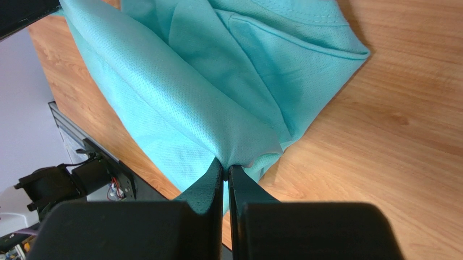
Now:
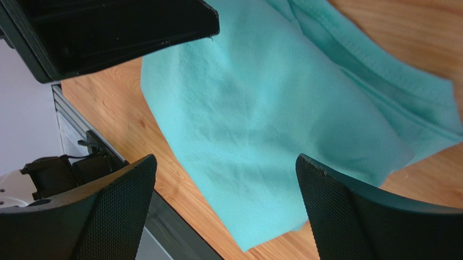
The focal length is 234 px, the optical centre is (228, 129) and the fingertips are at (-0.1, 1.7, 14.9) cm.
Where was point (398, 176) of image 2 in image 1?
[339, 114]
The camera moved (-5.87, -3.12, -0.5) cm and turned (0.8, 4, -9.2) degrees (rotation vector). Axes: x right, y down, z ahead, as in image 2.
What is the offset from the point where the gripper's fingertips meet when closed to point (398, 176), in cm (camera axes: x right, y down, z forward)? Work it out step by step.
Match in image 1: (339, 114)
Lens distortion: small
Without the rotation = (339, 114) rotated by (-0.8, -4, 9.2) degrees = (320, 134)
Disparity in x = 320 - 398 = -78 px
Pixels from centre = 320 - 228 = 92 px
Depth = (focal length * move right - pixels from centre * move ahead) / disparity = (234 * (-5.87) - 92 * (-0.5)) / (-78) = (-1373.58 - (-46)) / (-78) = -1327.58 / (-78) = 17.0 cm
Right of the camera ≈ 12.6 cm
Down from the camera ≈ 3.5 cm
From the fingertips = (right, down, depth) - fingertips = (12.6, 3.5, 17.0) - (-0.1, 1.7, 14.9) = (12.7, 1.8, 2.1) cm
Between the fingers? no
